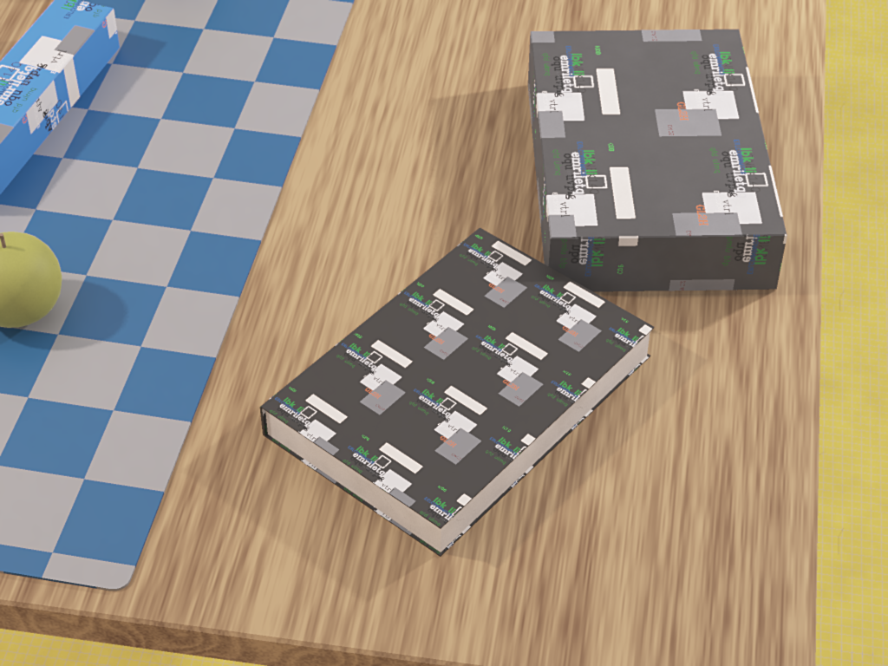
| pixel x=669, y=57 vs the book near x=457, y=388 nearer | The book near x=457, y=388. |
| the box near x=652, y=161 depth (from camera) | 1151 mm. |
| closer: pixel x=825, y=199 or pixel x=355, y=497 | Pixel x=355, y=497. |
